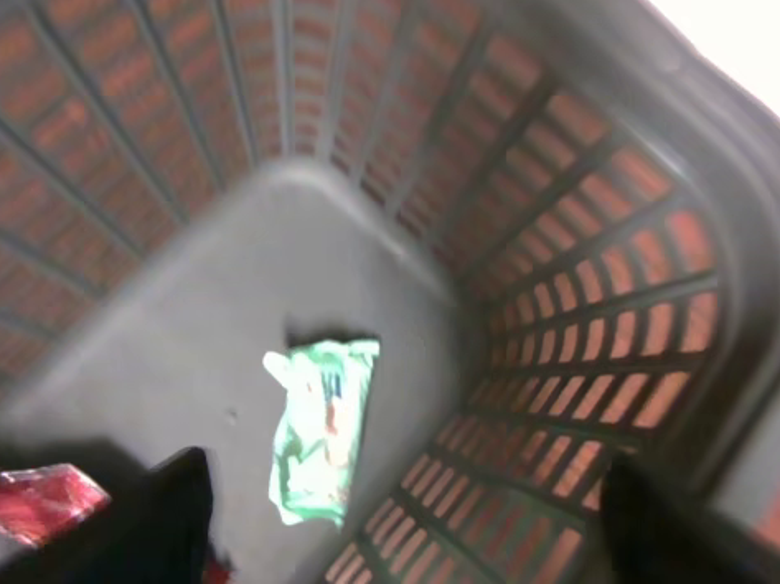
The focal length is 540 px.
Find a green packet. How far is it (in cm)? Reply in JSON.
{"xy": [322, 370], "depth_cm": 34.3}
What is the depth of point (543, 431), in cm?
26.1
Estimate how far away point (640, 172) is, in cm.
22.1
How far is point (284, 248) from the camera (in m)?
0.394
